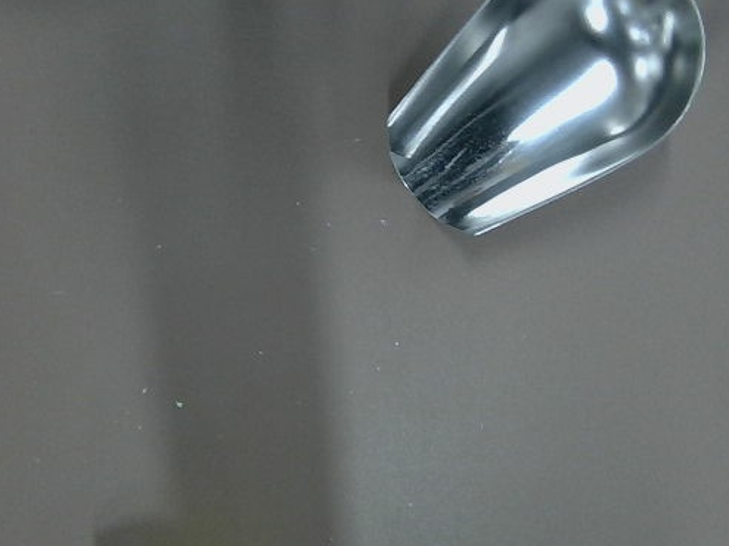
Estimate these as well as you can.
1. How far is the metal scoop at (551, 80) from where the picture was taken? No need to be exact. Answer in a sentence.
The distance from the camera to the metal scoop at (551, 80) comes out to 30 centimetres.
2. Checking: how far is the spot at (608, 194) from my camera right now? No need to be exact. Answer in a sentence.
From the viewpoint of this photo, the spot at (608, 194) is 33 centimetres away.
3. How far off is the spot at (95, 346) from whoever took this picture? No need to be exact. Answer in a sentence.
Seen from the camera, the spot at (95, 346) lies at a depth of 37 centimetres.
4. When you look at this photo, can you tell me which of the two, the spot at (648, 5) or the spot at (166, 387), is positioned farther away from the camera that took it? Answer in a sentence.
Of the spot at (648, 5) and the spot at (166, 387), the more distant from the viewpoint is the spot at (166, 387).
5. At what distance from the camera does the spot at (43, 378) appear? No need to be exact. Answer in a sentence.
Seen from the camera, the spot at (43, 378) lies at a depth of 37 centimetres.
